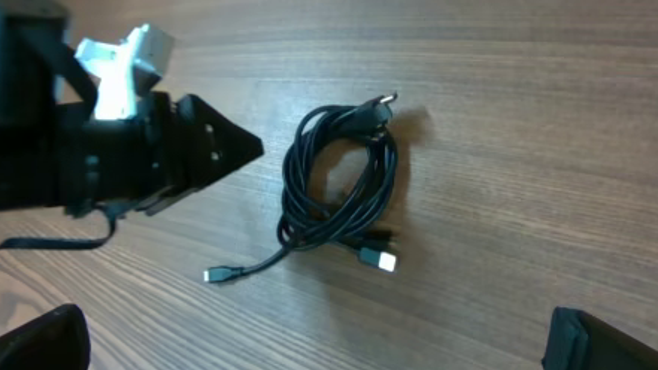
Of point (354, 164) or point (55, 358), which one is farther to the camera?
point (354, 164)

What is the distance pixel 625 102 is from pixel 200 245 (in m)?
0.399

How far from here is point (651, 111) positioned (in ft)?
1.084

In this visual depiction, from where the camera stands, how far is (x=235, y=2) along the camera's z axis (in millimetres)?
574

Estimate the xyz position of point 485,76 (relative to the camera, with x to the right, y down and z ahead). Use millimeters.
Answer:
(129, -90, 395)

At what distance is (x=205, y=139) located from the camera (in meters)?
0.325

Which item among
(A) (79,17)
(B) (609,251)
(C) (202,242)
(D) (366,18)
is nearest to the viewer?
(B) (609,251)

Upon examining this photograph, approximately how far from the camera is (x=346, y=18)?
0.483 meters

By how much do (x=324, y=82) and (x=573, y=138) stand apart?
232mm

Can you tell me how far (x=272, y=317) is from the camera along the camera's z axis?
0.440 meters

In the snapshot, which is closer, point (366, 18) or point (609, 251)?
point (609, 251)

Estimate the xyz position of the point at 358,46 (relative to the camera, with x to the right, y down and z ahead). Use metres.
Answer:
(0.029, -0.135, 0.466)

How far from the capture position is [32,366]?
77 millimetres

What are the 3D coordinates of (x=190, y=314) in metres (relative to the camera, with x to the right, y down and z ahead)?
(-0.138, 0.127, 0.487)

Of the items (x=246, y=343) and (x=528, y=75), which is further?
(x=246, y=343)

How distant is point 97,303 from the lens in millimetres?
559

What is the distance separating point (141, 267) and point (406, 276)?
12.17 inches

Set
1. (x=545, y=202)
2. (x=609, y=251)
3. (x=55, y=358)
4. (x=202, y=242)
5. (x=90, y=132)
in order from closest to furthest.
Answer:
(x=55, y=358), (x=90, y=132), (x=609, y=251), (x=545, y=202), (x=202, y=242)

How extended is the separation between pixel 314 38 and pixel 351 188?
0.174 m

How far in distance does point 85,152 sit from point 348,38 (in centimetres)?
28.3

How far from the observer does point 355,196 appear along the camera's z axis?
1.309 feet

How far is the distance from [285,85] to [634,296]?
35.1 centimetres

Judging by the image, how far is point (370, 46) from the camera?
0.459 metres
